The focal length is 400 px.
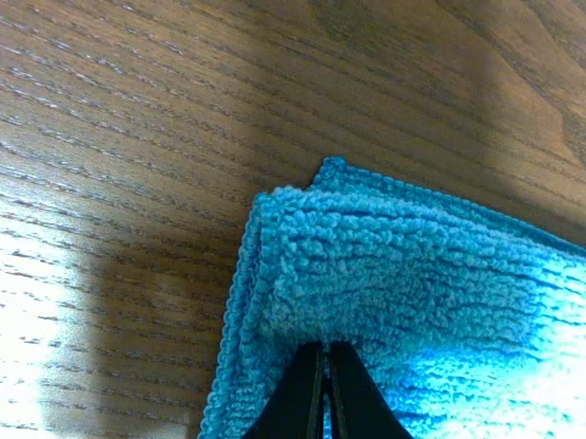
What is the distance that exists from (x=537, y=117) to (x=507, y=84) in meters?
0.015

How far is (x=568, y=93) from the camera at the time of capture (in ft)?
0.360

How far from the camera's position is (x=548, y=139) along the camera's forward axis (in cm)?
11.1

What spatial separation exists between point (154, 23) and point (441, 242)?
0.077 metres

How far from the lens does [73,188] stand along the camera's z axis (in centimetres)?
7.9

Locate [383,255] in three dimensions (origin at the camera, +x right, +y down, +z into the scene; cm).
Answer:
(2.1, 0.8, 9.0)

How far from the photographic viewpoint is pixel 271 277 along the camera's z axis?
8.5 cm

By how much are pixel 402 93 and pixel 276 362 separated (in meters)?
0.068

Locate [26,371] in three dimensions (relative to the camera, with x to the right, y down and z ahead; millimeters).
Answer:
(-53, 30, 82)

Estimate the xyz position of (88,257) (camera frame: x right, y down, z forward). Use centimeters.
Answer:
(-4.1, 0.8, 8.2)

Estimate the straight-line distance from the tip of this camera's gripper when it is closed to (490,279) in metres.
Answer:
0.049

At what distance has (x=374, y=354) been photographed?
0.095 m

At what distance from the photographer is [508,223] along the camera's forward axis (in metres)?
0.109

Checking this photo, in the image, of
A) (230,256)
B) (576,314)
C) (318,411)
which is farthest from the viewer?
(576,314)

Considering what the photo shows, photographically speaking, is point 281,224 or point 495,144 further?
point 495,144

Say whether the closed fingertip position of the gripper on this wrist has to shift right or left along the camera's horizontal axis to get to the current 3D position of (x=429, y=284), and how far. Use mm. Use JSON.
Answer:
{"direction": "right", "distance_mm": 28}

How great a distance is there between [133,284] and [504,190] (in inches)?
3.90

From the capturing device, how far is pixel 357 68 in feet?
0.298

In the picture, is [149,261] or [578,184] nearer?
[149,261]

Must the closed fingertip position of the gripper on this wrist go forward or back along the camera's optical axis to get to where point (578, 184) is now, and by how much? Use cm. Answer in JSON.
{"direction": "forward", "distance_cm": 2.2}

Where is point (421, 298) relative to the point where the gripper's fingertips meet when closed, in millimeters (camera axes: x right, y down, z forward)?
(26, -14, 1)

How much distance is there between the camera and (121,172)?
0.081m

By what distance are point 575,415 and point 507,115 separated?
101 millimetres

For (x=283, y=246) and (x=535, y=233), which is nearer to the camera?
(x=283, y=246)

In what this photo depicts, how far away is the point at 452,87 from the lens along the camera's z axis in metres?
0.099

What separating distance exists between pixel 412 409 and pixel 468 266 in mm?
41

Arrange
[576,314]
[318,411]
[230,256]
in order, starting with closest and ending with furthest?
[318,411] < [230,256] < [576,314]
